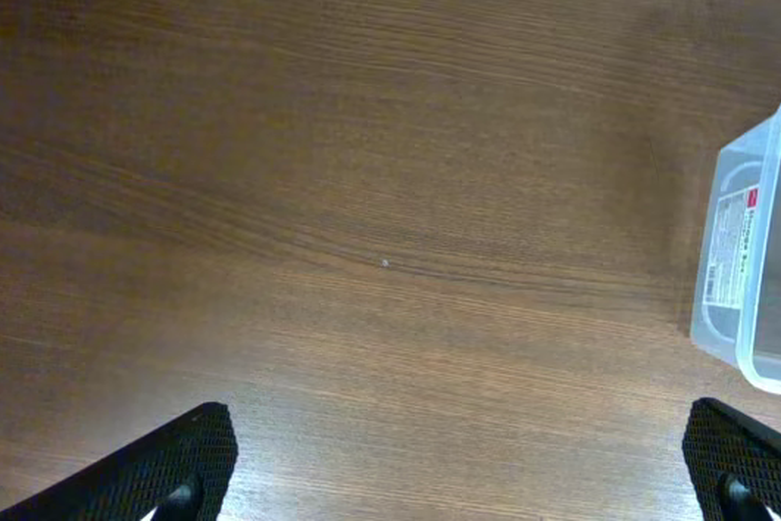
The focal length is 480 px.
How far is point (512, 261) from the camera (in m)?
0.39
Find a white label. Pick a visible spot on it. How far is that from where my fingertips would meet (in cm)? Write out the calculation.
Where the fingertips would meet: pixel (458, 426), depth ≈ 9.5 cm
White label: pixel (728, 258), depth ≈ 32.0 cm
Forward = object depth − fingertip depth = 32.0 − 9.5 = 22.5 cm
Right of the fingertips ≈ 17.9 cm
Down from the fingertips ≈ -3.3 cm
Straight-line distance = √(forward² + right² + down²) = √(22.5² + 17.9² + (-3.3)²) = 28.9 cm
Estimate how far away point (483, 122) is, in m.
0.39
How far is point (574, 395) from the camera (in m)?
0.38
